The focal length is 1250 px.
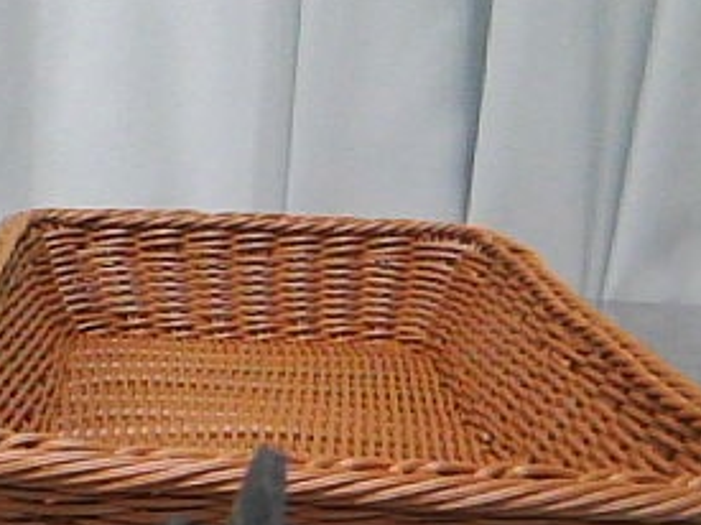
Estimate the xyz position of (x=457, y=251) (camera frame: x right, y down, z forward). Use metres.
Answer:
(0.052, -0.005, 0.623)

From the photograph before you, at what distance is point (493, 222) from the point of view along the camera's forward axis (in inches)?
31.61

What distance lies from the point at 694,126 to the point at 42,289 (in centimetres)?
44.6

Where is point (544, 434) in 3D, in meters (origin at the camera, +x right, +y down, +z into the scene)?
(0.069, 0.062, 0.452)

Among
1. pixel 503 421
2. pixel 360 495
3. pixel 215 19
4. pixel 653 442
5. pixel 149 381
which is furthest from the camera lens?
pixel 215 19

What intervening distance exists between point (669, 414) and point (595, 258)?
1.443 ft

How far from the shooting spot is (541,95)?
0.788 meters

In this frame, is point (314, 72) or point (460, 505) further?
point (314, 72)

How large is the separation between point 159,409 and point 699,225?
0.455 metres

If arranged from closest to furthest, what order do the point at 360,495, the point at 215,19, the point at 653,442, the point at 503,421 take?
the point at 360,495
the point at 653,442
the point at 503,421
the point at 215,19

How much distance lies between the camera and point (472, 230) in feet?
2.053

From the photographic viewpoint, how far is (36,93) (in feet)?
2.498

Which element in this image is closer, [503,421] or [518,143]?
[503,421]

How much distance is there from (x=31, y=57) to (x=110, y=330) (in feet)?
0.761

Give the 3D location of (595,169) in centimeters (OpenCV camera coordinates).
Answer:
(15.2, -5.8, 80.9)

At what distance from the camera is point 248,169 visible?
78.2 cm

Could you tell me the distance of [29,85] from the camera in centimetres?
76.0

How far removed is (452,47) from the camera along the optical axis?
78.4 cm

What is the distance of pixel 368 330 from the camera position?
62.5 centimetres

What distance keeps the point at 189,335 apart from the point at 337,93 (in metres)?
0.225

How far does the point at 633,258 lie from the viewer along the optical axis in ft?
2.722

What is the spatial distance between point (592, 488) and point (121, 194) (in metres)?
0.523

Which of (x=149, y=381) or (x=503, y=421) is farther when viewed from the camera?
(x=149, y=381)
